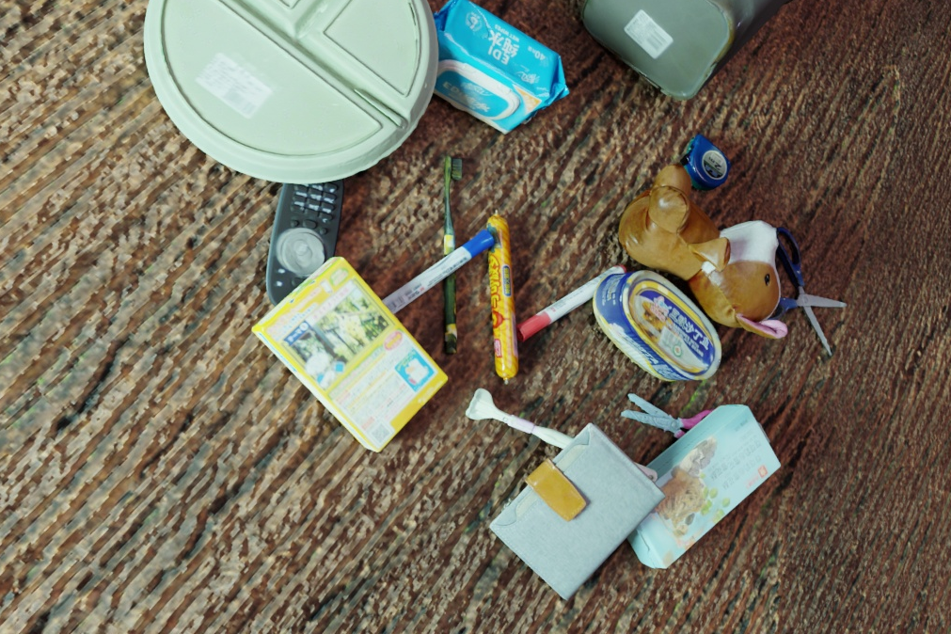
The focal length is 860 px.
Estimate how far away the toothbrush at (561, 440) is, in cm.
78.8
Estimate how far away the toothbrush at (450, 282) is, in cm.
78.8
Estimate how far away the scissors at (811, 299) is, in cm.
102.8
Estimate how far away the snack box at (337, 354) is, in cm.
69.7
